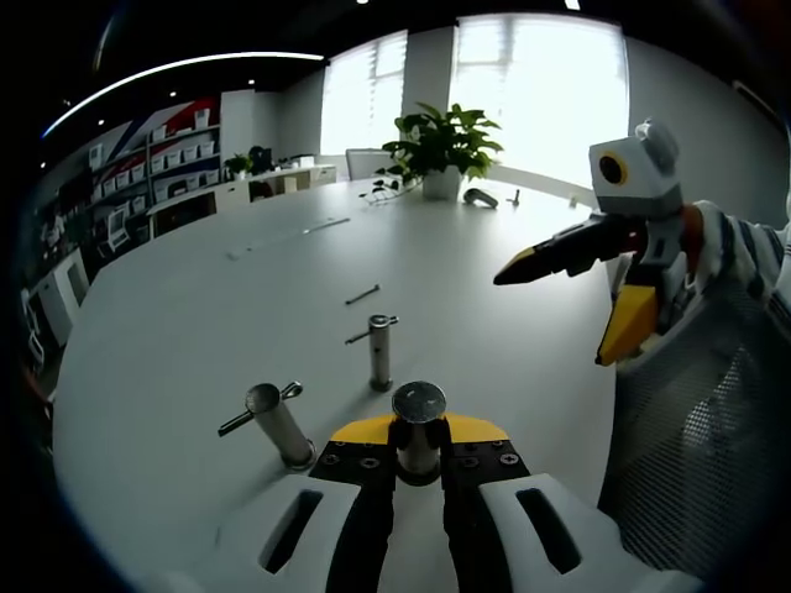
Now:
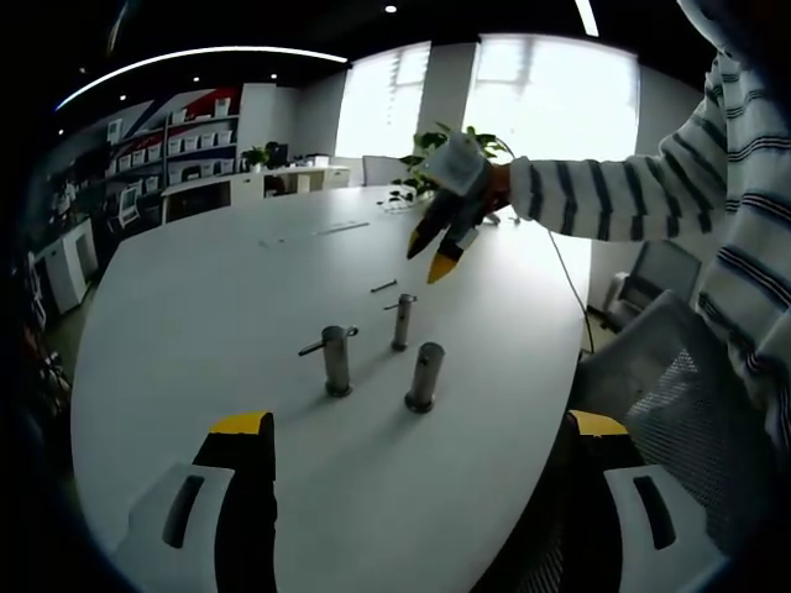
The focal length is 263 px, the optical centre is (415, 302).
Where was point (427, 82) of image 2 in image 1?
[406, 70]
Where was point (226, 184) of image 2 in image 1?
[211, 195]
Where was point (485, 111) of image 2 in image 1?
[469, 94]
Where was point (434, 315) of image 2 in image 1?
[428, 330]
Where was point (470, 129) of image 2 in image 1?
[455, 107]
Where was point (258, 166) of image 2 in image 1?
[243, 173]
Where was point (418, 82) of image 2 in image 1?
[398, 71]
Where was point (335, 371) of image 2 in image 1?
[281, 442]
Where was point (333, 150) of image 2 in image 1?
[317, 149]
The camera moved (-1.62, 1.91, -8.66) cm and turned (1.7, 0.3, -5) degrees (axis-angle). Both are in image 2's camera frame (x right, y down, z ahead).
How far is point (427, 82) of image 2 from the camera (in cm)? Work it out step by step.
Match in image 1: (406, 70)
Lens distortion: too large to triangulate
Depth by eye ≈ 230.0 cm
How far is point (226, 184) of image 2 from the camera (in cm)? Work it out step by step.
Match in image 1: (211, 195)
Lens distortion: too large to triangulate
Depth by eye ≈ 209.0 cm
